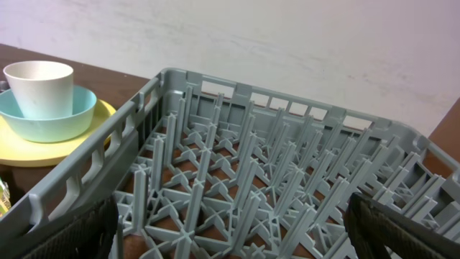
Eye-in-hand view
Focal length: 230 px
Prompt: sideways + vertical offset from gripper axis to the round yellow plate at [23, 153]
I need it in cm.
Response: left by 26.6, down by 8.2

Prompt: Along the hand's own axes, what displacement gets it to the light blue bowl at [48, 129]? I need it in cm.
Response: left by 23.7, down by 5.7, forward by 20.2

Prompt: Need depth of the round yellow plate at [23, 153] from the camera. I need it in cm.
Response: 29.8

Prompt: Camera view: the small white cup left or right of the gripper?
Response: left

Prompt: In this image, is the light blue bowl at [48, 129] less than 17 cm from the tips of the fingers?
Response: No.

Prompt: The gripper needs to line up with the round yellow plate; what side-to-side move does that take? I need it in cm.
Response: left by 26.6

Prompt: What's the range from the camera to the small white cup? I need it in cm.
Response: 30.4

